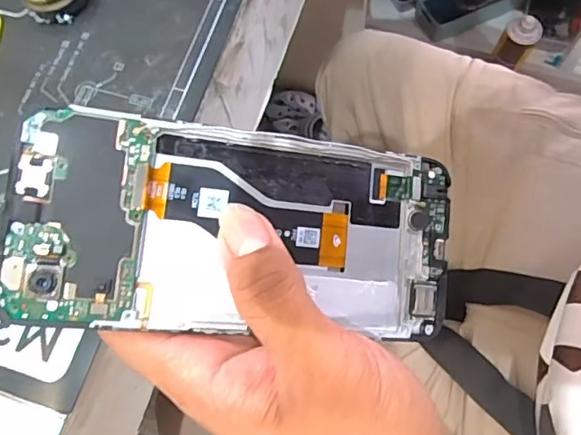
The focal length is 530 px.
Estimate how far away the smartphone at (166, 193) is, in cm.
19.3
